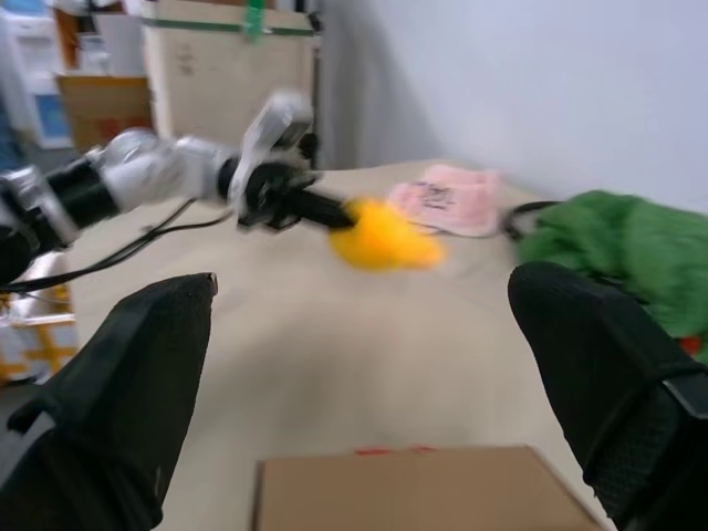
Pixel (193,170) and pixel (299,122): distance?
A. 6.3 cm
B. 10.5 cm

B

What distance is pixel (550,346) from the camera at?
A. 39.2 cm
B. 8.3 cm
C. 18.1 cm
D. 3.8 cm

B

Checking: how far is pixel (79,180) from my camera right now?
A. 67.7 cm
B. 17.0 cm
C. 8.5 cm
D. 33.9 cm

D

